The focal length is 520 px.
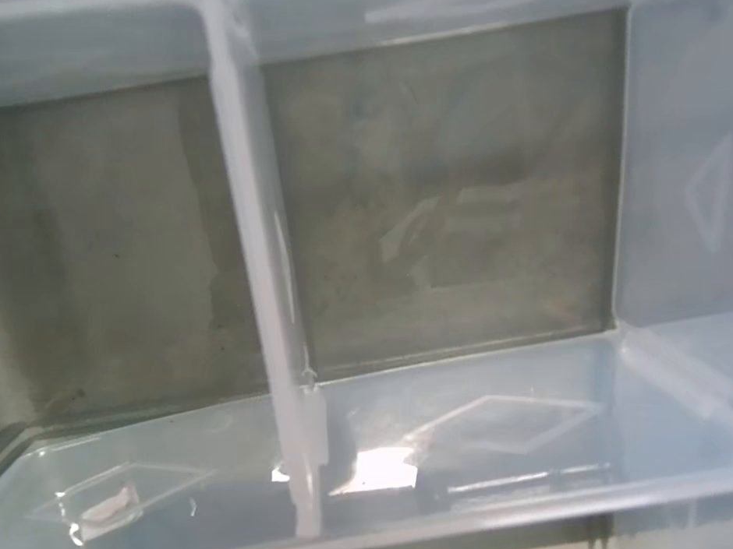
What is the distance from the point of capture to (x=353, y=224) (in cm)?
12.0

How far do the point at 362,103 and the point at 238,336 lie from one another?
0.180ft

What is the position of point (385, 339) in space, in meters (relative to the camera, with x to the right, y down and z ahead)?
(0.004, 0.015, 0.126)

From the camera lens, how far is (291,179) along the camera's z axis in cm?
11.6

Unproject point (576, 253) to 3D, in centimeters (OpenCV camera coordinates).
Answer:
(4.8, -0.3, 12.5)

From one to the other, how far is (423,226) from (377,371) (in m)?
0.034

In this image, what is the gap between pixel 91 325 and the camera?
0.118 meters

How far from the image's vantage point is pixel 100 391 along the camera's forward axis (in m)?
0.121

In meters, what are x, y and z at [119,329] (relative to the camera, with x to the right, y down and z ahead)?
(-0.058, 0.012, 0.119)

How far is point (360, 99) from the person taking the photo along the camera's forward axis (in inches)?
4.50

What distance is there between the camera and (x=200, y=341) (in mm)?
121

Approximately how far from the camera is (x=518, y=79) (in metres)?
0.116

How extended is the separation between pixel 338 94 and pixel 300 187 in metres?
0.019

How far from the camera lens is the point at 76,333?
118mm

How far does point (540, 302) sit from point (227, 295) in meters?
0.074

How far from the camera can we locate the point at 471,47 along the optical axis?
11.4 cm

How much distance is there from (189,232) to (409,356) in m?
0.057

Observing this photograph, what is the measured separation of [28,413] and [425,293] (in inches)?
3.89
